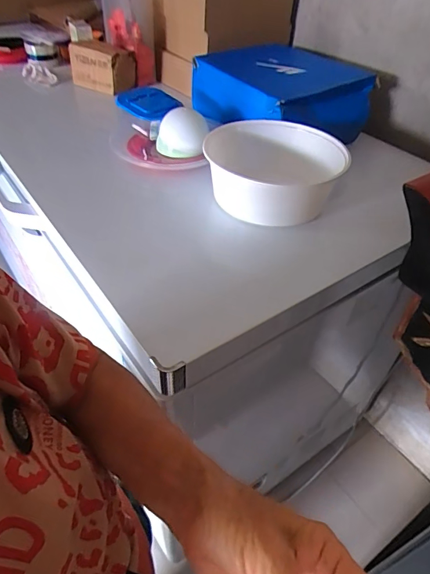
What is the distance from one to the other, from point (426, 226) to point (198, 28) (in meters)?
0.859

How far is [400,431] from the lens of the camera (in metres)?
1.309

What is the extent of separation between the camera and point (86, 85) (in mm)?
1110

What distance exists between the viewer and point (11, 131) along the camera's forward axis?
107.1 cm

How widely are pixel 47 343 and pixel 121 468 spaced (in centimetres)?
10.9

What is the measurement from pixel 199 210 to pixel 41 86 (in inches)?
28.96

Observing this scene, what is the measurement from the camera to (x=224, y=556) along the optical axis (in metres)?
0.216

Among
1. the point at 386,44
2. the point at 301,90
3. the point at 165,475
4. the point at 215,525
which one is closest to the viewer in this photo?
the point at 215,525

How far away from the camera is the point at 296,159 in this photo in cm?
74.4

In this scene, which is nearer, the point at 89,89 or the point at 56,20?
the point at 89,89

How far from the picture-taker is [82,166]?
2.959 ft

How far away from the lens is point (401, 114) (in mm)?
938

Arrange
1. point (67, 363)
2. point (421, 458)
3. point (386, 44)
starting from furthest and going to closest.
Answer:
1. point (421, 458)
2. point (386, 44)
3. point (67, 363)

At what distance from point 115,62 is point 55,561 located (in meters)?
1.101

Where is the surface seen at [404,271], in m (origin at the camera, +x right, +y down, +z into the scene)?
(0.202, -0.017, 0.436)

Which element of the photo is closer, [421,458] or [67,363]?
[67,363]

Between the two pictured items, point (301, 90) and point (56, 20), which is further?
point (56, 20)

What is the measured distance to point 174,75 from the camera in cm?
110.4

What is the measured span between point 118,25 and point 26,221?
682 mm

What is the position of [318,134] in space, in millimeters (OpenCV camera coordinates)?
(188, -276, 742)

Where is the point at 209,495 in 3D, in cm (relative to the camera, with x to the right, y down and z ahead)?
(-0.3, 12.3, 24.0)

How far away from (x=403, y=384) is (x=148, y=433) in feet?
3.661

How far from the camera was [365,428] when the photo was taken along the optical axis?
1.418 m
